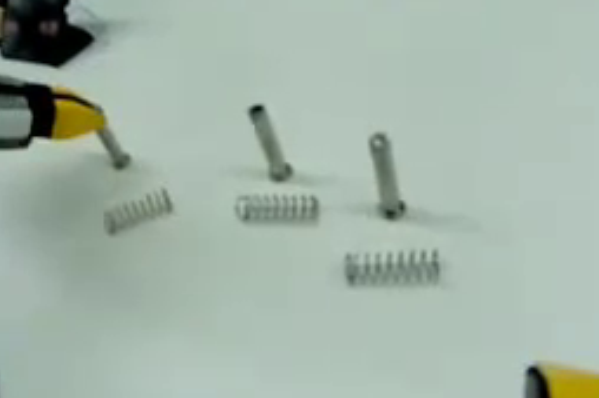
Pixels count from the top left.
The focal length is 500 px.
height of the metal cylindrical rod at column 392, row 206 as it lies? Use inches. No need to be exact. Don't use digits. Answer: two inches
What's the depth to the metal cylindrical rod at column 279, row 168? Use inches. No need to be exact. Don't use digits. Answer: thirteen inches
